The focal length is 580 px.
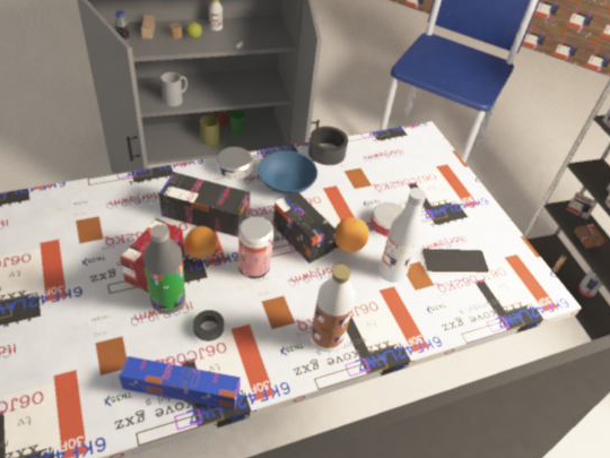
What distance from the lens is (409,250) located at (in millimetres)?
1136

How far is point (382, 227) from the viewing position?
1276 mm

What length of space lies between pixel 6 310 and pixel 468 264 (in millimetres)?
923

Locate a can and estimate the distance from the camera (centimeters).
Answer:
(254, 247), 110.4 centimeters

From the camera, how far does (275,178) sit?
1.38 m

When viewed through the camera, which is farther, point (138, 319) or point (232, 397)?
point (138, 319)

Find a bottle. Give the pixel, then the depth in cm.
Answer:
(332, 311), 98.7 cm

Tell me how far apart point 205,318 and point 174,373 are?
14.3cm

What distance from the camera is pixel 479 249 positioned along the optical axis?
1.29m

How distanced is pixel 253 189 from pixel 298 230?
215 mm

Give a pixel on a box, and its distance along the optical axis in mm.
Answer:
(303, 226), 1190 mm

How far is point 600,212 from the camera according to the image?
2.61 meters

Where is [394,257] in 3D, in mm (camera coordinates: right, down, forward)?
(178, 56, 1153)

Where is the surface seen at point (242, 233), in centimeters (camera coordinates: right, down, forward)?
(-11.8, 0.8, 110.1)

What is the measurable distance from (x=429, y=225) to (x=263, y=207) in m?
0.38

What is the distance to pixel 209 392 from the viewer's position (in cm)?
96.0

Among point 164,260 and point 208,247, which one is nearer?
point 164,260

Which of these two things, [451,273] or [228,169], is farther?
[228,169]

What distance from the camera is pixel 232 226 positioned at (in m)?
1.23

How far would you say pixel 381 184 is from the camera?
141.1 centimetres
